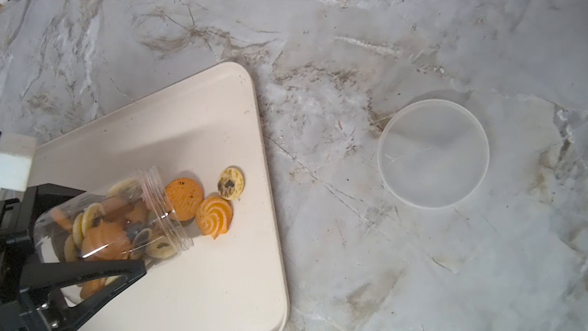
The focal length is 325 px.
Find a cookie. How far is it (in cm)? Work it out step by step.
Position in the image: (214, 216)
Opposite edges: (197, 209), (231, 223)
Size in the image = √((231 - 197)² + (223 - 209)²) = 37 px
True size ≈ 3.5 cm
Depth = focal length × true size / size in the image = 325 × 3.5 / 37 = 30.7 cm
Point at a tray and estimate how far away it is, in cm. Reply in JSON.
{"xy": [179, 127], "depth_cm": 36.8}
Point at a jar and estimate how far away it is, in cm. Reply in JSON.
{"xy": [154, 193], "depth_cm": 28.1}
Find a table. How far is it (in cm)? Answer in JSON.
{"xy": [405, 12], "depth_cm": 29.8}
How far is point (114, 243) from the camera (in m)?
0.259
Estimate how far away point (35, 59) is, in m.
0.494
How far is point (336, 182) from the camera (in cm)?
29.8
